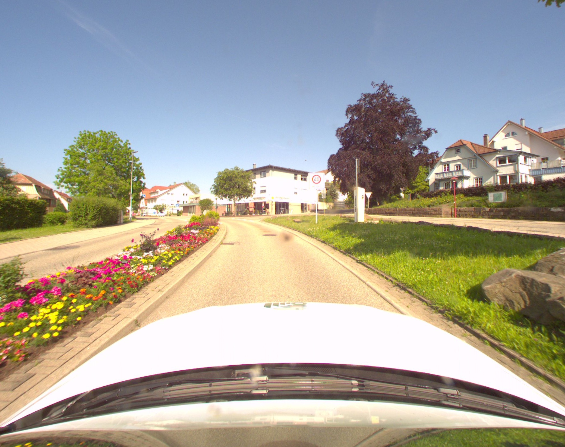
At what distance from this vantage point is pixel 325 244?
31.8 feet

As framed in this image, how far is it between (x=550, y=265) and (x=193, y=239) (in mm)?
9253

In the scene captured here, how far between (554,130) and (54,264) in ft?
227

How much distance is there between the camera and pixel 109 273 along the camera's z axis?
4.32 metres

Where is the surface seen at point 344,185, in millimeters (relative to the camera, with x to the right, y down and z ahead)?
(8170, -4928, 34410)

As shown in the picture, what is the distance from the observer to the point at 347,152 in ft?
112

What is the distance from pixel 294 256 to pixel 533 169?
43235 mm

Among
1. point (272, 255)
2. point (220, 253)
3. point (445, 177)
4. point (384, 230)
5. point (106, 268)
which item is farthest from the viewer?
point (445, 177)

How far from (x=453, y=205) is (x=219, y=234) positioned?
22.6 m

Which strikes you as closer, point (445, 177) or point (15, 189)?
point (15, 189)

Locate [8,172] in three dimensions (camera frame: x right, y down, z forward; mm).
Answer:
(-29323, -5410, 27766)

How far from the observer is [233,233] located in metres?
15.0

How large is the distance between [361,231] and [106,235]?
1404 centimetres

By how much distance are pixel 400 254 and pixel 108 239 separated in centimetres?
1346

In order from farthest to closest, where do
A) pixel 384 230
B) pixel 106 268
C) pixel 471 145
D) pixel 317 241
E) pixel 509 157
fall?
pixel 471 145
pixel 509 157
pixel 317 241
pixel 384 230
pixel 106 268

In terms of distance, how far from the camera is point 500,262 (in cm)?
457

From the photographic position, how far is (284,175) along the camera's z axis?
1974 inches

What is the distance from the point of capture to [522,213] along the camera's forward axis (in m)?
19.4

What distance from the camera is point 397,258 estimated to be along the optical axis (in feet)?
19.3

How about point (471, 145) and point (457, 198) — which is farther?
point (471, 145)

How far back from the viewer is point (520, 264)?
14.5ft

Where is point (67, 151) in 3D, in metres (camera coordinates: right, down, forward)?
(-23.61, -7.77, 28.35)

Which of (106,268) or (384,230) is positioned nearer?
(106,268)
